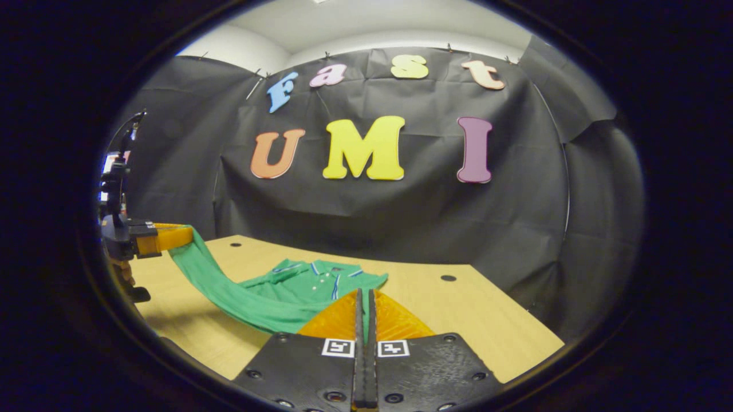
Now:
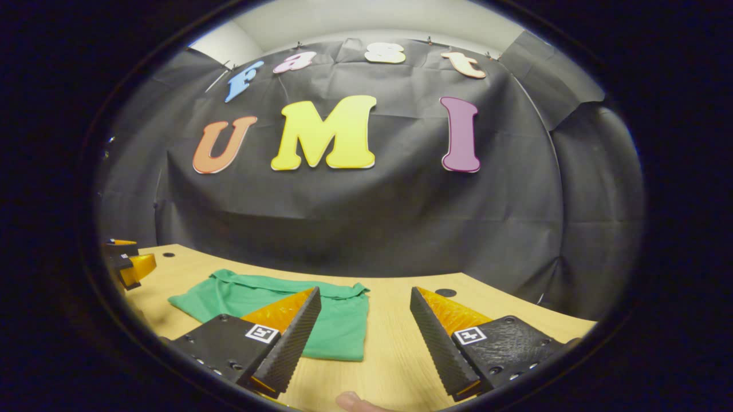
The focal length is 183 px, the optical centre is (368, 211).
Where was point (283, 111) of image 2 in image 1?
[327, 127]
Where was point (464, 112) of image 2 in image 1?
[479, 130]
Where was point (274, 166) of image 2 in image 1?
[325, 175]
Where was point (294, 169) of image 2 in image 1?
[341, 178]
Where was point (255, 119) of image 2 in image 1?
[303, 132]
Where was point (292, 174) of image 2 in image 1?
[340, 181]
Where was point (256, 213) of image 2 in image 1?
[311, 211]
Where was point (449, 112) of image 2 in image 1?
[465, 131]
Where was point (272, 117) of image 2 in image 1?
[318, 131]
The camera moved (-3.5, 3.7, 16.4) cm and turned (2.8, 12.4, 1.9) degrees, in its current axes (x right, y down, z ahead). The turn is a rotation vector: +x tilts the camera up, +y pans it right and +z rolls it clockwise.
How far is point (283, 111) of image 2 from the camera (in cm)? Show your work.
In image 1: (327, 127)
Lens distortion: too large to triangulate
Estimated depth ~ 52.6 cm
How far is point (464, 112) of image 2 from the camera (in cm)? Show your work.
In image 1: (479, 130)
Lens distortion: too large to triangulate
Estimated depth ~ 47.0 cm
